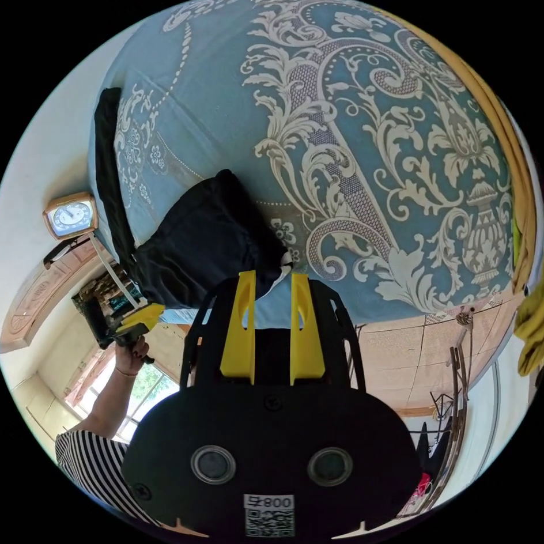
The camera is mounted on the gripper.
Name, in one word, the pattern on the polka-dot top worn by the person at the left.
Striped
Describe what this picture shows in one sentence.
A fisheye view from a gripper shows a dark piece of fabric lying on a bed with an ornate patterned cover, while a person at the left holds another device.
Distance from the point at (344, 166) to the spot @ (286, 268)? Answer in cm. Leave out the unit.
10.9
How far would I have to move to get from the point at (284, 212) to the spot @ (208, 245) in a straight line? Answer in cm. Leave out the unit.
11.5
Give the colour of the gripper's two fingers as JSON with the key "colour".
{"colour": "yellow"}
